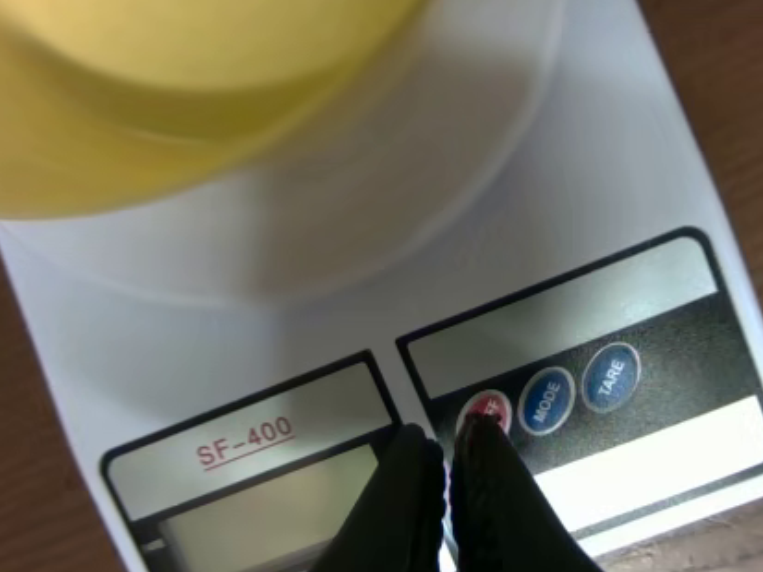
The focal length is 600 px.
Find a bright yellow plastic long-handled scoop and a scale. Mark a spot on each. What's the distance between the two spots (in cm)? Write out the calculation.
Bright yellow plastic long-handled scoop: pixel (96, 54), depth ≈ 11.2 cm
Scale: pixel (523, 290), depth ≈ 12.5 cm
Offset across the image ≈ 9.4 cm
Depth offset = 12.5 - 11.2 = 1.3 cm
Straight-line distance = √(offset across the image² + depth offset²) = √(9.4² + 1.3²) = 9.5 cm
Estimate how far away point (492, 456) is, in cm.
8.2
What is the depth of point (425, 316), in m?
0.126
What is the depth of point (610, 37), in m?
0.122
